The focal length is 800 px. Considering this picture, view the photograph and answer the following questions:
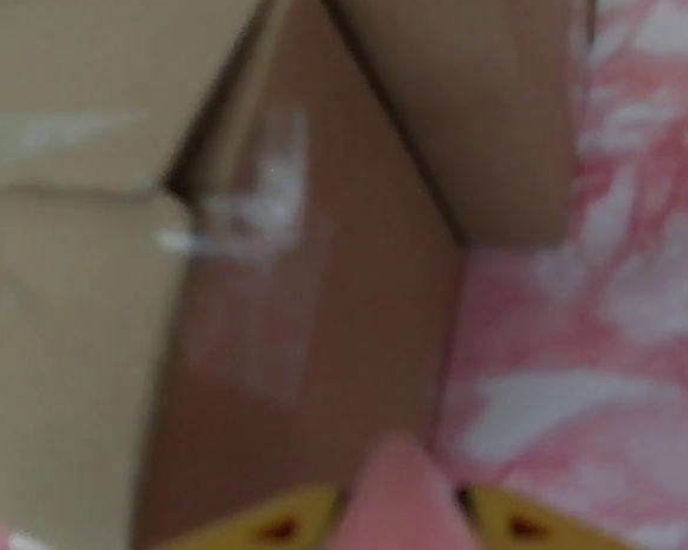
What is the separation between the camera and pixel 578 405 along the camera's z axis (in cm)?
26.6

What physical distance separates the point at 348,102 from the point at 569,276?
133 mm

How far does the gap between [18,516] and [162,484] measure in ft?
0.10

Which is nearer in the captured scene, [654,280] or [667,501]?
[667,501]

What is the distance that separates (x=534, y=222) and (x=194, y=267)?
0.548 feet

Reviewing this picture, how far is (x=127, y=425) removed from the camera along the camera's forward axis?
127 mm

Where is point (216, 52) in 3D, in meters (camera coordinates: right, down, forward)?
(-0.025, -0.043, 0.151)

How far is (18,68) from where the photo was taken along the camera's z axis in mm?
175

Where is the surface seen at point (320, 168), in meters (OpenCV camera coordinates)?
(-0.005, -0.024, 0.178)

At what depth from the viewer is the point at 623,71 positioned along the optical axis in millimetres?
308

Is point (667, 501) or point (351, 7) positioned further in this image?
point (667, 501)

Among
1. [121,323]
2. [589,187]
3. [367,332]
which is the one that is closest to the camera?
[121,323]

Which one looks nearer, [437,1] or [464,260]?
[437,1]

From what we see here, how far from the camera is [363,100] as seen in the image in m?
0.20

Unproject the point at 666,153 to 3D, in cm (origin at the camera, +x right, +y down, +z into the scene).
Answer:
(12.5, -4.5, 28.8)

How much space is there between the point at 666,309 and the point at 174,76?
195mm

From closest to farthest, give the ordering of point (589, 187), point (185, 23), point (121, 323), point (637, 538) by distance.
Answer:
point (121, 323)
point (185, 23)
point (637, 538)
point (589, 187)

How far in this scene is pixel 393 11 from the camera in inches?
7.02

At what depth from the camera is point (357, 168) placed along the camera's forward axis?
0.649 ft

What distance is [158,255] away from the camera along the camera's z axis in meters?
0.14

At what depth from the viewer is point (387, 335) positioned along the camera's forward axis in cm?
22.7

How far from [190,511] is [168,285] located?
0.138 ft

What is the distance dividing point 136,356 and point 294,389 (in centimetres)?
5.1
